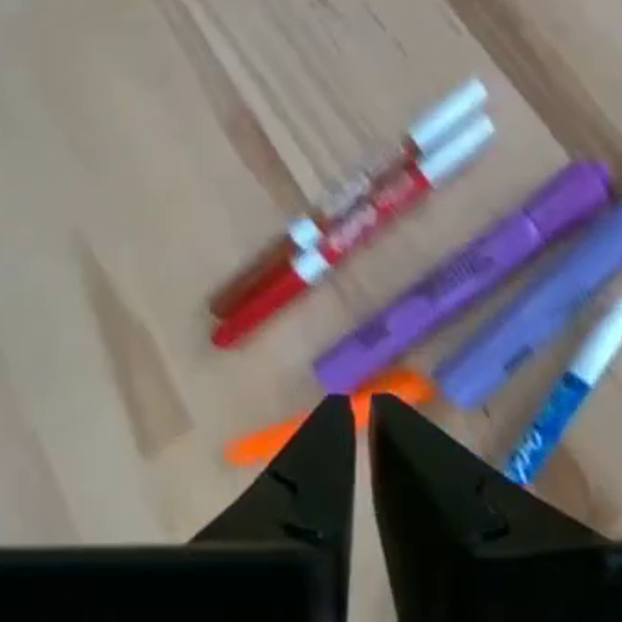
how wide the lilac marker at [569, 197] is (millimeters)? The lilac marker at [569, 197]: about 17 millimeters.
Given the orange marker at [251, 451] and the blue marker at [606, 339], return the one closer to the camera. Should be the blue marker.
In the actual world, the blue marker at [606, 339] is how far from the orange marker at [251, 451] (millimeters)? It's about 139 millimeters.
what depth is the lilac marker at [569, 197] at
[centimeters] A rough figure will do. 20 centimeters or so.
